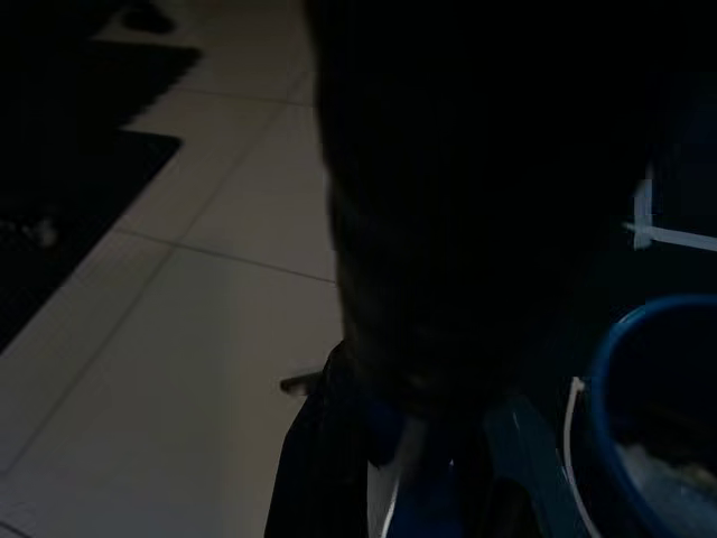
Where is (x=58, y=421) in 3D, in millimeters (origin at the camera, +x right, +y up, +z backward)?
(-537, -267, -787)

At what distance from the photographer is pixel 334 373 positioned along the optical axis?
88mm

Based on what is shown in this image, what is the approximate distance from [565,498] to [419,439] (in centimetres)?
2.2

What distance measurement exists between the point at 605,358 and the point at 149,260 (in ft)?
2.94

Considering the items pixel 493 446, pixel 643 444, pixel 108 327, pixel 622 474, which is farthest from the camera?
pixel 108 327

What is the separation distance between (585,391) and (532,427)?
1.447 feet

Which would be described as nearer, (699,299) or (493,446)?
(493,446)

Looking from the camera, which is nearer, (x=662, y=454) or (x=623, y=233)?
(x=662, y=454)

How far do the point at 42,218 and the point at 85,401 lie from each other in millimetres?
436

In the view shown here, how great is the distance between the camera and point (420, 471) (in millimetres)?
77

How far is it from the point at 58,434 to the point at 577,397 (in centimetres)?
82.5

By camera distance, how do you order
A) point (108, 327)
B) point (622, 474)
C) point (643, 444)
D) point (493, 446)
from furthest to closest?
point (108, 327)
point (643, 444)
point (622, 474)
point (493, 446)

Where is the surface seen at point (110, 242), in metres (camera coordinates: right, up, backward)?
(-0.579, 0.064, -1.024)

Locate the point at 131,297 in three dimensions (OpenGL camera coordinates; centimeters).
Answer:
(-48.1, -5.6, -92.9)

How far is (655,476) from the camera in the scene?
1.922ft

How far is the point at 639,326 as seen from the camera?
0.50 meters

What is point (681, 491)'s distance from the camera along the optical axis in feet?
1.94

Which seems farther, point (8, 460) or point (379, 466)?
point (8, 460)

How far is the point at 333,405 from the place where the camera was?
0.08 meters

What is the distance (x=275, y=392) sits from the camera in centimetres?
78.4

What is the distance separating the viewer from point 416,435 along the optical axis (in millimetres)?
69

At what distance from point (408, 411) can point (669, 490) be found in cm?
69.8

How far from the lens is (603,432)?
0.41 metres
